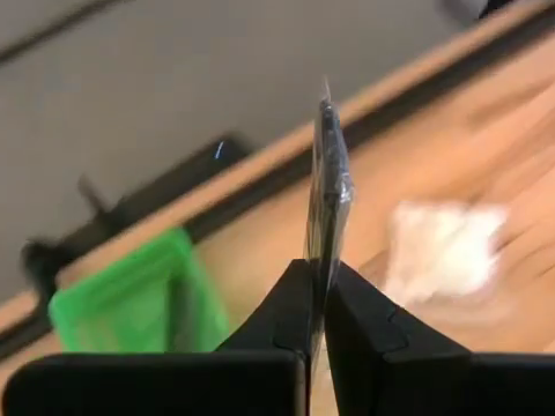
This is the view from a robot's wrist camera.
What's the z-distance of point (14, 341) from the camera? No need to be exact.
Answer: Along the camera's viewing axis, point (14, 341) is 32 cm out.
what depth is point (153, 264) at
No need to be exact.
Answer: The z-distance from the camera to point (153, 264) is 31 cm.
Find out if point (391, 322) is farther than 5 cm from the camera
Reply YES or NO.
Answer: YES.
